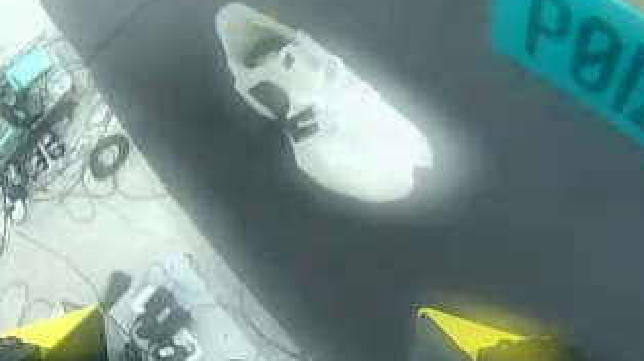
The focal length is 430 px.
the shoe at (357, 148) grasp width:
9 cm.
